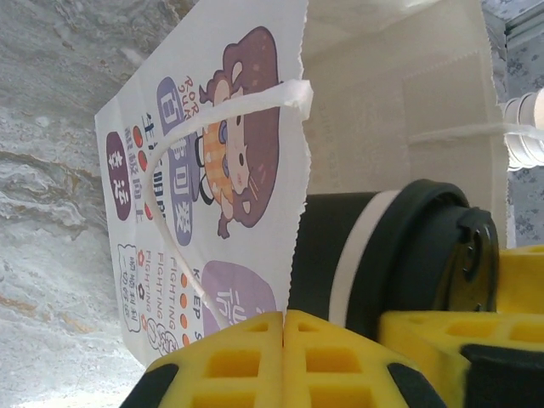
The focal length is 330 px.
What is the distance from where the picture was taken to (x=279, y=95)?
0.296 ft

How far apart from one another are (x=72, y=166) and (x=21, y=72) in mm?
97

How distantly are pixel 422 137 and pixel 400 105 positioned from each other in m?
0.024

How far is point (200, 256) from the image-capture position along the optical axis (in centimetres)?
15.4

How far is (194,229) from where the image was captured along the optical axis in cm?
15.7

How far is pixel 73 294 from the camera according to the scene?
313 millimetres

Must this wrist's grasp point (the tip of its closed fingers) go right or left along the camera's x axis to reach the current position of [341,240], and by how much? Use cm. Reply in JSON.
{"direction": "right", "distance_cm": 2.0}

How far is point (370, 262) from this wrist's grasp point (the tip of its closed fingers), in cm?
3.4

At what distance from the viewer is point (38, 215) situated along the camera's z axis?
307mm

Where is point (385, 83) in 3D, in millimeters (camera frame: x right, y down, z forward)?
(67, -74, 204)

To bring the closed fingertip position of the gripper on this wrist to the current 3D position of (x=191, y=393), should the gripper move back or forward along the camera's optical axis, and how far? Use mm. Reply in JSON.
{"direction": "back", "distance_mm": 37}

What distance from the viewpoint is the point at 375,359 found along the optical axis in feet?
0.210

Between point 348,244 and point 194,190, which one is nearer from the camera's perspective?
point 348,244

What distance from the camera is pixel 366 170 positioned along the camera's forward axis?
22.0cm

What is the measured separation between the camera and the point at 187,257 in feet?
0.548

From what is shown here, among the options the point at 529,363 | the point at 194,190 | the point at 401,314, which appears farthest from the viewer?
the point at 194,190

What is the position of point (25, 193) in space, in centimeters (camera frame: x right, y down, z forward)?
(-23.1, -1.0, 30.4)

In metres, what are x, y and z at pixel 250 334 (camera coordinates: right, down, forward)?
(-0.006, 0.030, 0.076)

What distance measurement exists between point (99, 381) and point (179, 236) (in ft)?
0.790

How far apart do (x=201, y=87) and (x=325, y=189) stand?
132 millimetres

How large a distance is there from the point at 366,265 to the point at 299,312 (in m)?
0.028

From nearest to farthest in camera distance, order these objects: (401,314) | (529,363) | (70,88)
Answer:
(529,363) < (401,314) < (70,88)

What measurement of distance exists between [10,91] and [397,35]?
337mm

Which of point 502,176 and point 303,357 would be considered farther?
point 502,176

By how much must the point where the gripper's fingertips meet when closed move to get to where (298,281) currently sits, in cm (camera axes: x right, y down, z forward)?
(0.7, -0.7, 2.6)

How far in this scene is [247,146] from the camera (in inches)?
4.48

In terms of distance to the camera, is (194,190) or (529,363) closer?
(529,363)
